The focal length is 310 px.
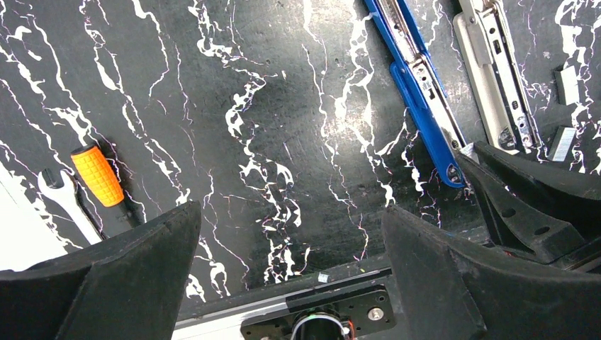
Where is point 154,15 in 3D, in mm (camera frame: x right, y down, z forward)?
(-125, -140, 270)

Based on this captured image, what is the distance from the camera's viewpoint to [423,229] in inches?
4.17

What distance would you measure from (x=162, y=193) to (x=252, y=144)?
115 mm

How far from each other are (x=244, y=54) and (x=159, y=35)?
0.256ft

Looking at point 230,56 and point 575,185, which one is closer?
point 575,185

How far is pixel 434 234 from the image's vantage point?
3.95 inches

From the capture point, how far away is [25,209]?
339mm

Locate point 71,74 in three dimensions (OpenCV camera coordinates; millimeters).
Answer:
(-212, -93, 287)

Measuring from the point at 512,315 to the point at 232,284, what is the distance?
0.360 metres

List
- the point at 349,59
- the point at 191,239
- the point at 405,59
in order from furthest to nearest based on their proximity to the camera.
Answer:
the point at 349,59, the point at 405,59, the point at 191,239

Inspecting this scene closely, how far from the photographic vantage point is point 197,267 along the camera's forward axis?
14.60 inches

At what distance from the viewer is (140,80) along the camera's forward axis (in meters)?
0.290

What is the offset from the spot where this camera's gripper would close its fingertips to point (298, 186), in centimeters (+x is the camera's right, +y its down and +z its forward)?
(0.7, -0.3, 18.4)

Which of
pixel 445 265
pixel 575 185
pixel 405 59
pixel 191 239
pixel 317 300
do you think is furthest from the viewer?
pixel 317 300

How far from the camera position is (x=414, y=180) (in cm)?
33.3

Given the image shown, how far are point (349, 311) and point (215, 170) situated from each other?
25.2cm

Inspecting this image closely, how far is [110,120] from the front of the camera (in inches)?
11.95

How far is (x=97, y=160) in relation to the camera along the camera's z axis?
298mm

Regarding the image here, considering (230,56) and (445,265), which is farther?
(230,56)

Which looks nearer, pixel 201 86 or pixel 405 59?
pixel 405 59

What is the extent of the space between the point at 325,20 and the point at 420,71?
0.096 m

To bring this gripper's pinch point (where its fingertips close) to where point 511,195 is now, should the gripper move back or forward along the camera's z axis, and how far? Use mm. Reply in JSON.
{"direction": "forward", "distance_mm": 53}

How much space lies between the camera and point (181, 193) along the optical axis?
334mm

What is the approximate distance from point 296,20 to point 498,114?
0.213 meters

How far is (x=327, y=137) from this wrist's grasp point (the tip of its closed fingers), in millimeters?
176

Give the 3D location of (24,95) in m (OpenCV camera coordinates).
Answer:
(-0.262, -0.074, 0.293)

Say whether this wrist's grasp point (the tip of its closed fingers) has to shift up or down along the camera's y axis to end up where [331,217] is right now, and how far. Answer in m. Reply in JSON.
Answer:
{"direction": "down", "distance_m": 0.033}
